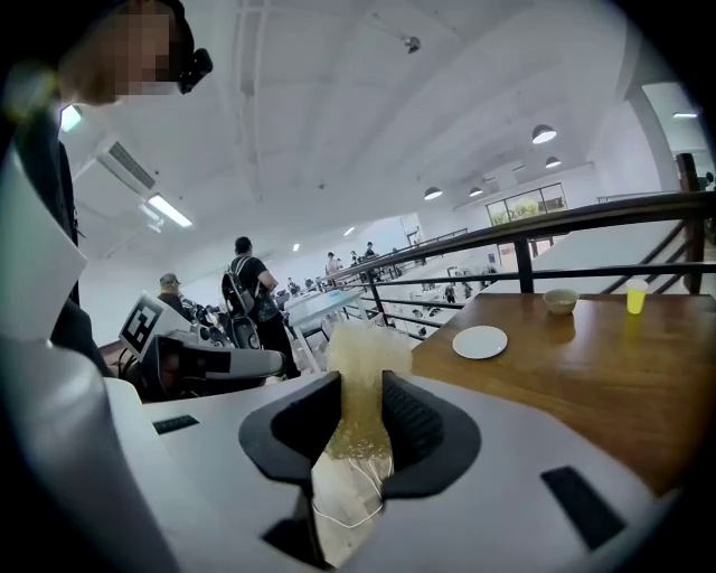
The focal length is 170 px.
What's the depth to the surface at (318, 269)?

roughly 5.01m

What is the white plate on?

A brown wooden table

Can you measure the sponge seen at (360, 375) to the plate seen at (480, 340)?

roughly 0.49m

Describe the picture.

A gripper holds a pale yellowish, sponge-like object near a wooden table with a plate, bowl and yellow cup, in a large white room with people and a dark railing.

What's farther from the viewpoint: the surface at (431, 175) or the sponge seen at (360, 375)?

the surface at (431, 175)

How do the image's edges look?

Dark and rounded, with fisheye distortion

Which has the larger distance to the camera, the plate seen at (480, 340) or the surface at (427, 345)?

the surface at (427, 345)

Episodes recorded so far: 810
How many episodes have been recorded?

810 episodes have been recorded so far.

